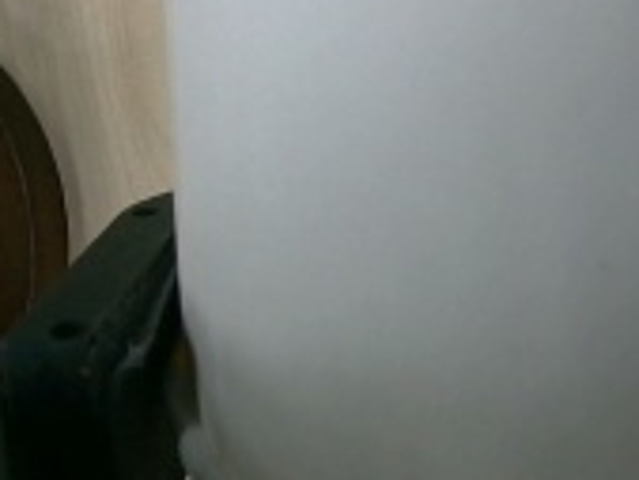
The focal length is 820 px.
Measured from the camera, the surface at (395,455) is 53 millimetres away.
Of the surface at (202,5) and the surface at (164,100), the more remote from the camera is the surface at (164,100).
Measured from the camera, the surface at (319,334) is 52 millimetres away.
